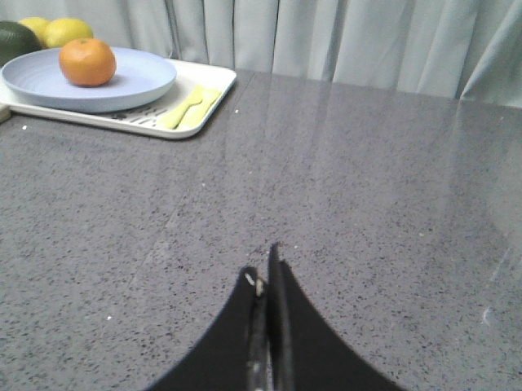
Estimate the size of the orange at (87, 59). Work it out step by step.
Actual size ≈ 6.3 cm
Edges: (87, 38), (87, 85)
Apparent size = 85 − 38 = 47 px
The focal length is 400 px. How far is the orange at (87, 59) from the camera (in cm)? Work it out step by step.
Distance = focal length × actual size / apparent size = 400 × 6.3 / 47 = 53.6 cm
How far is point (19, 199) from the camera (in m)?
0.355
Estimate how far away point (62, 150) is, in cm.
43.4
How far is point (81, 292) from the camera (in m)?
0.277
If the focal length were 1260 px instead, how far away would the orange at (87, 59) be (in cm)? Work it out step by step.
Distance = focal length × actual size / apparent size = 1260 × 6.3 / 47 = 168.9 cm
